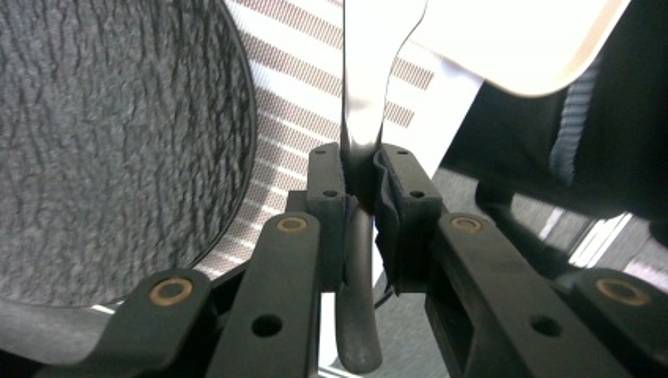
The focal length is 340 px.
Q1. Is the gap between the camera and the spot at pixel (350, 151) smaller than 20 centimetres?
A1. yes

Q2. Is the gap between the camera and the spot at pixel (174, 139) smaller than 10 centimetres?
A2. no

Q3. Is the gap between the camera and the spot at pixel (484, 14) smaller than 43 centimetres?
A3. yes

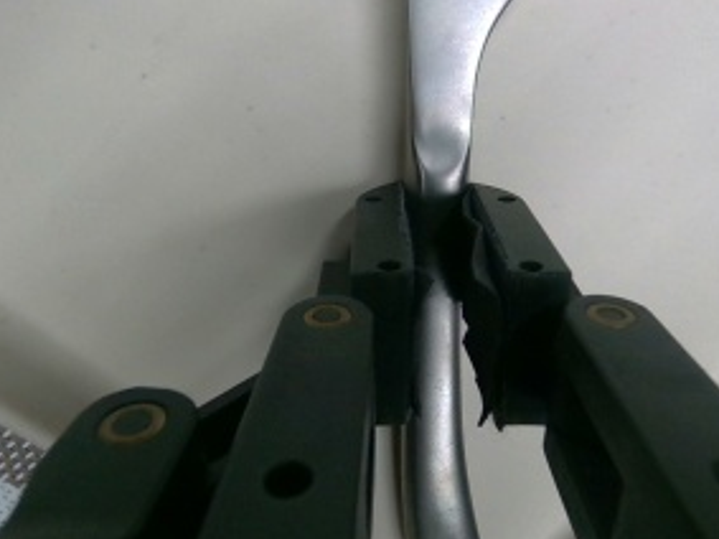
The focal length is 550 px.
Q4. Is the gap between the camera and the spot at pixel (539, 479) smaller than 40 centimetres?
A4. yes

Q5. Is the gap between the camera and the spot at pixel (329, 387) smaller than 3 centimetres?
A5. no

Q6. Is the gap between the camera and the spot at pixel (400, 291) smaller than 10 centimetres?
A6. yes

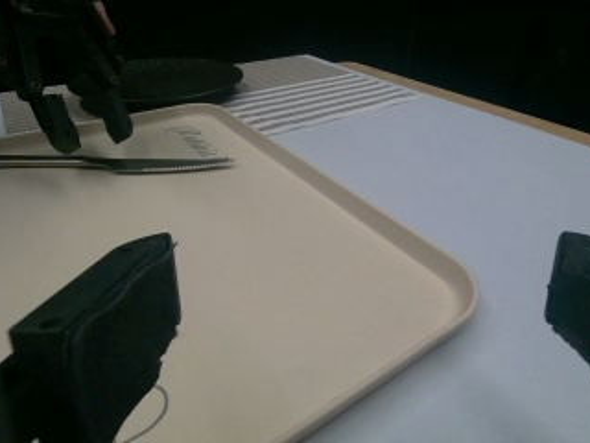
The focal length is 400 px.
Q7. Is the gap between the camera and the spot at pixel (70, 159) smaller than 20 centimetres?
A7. no

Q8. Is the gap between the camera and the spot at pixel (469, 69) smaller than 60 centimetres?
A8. no

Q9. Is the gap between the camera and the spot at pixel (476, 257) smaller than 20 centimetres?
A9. no

